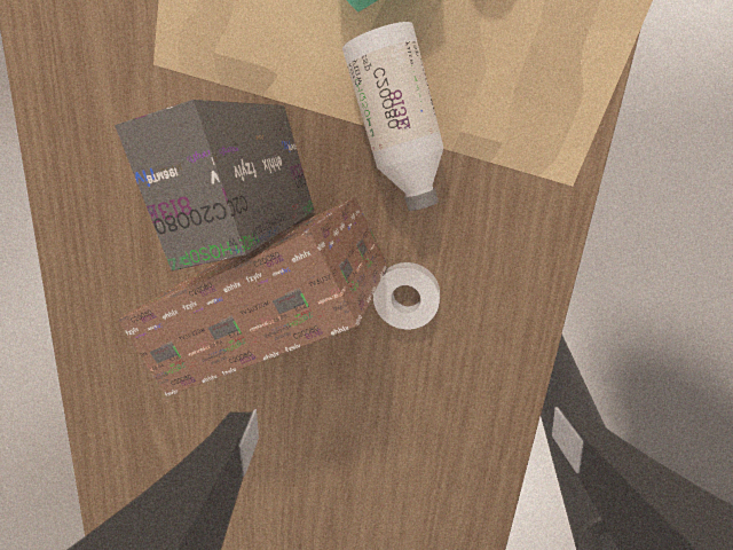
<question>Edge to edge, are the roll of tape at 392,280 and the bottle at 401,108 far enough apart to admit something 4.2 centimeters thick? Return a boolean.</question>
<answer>true</answer>
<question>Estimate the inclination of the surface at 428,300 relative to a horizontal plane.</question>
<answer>0 degrees</answer>
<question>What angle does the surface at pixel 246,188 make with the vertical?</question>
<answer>0 degrees</answer>
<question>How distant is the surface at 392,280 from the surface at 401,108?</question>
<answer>17.5 centimeters</answer>
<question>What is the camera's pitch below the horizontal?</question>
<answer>68 degrees</answer>
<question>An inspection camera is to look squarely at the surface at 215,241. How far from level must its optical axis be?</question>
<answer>90 degrees</answer>
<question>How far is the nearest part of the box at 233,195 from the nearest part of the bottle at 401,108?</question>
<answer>8.0 centimeters</answer>
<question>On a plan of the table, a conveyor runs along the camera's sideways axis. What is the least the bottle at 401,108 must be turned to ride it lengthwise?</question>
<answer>73 degrees</answer>
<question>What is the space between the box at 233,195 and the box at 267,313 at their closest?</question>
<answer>0.5 centimeters</answer>
